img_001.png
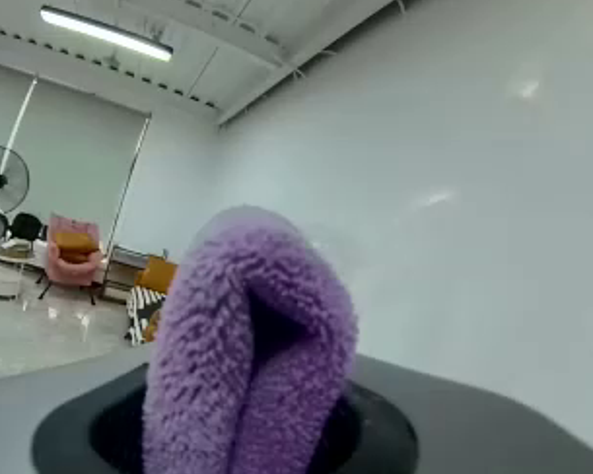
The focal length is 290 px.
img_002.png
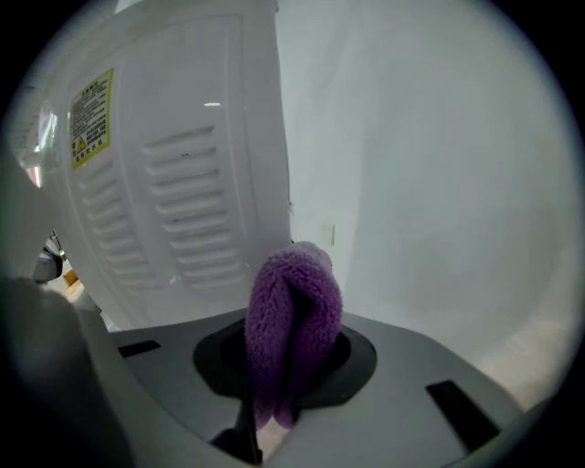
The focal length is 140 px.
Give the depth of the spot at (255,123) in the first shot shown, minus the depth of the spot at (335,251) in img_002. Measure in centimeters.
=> 248
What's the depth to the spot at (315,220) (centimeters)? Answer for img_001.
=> 176
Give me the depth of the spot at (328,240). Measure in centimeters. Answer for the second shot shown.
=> 55
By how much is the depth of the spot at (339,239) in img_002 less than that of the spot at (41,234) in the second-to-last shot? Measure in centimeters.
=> 246
